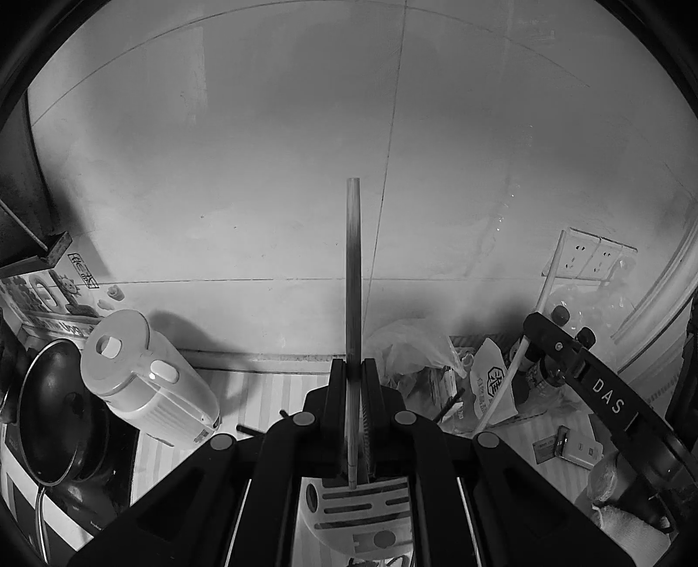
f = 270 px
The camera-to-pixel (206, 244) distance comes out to 272 millimetres.
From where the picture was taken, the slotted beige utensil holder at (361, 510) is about 175 millimetres away.
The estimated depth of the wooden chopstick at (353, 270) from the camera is 122 millimetres.
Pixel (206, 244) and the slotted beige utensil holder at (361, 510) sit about 311 millimetres from each other.
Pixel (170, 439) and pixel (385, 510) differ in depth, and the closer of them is pixel (385, 510).
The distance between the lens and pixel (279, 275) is 315 millimetres.
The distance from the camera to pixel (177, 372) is 239 millimetres.
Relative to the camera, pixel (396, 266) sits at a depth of 313 millimetres.
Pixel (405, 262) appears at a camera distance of 308 millimetres.
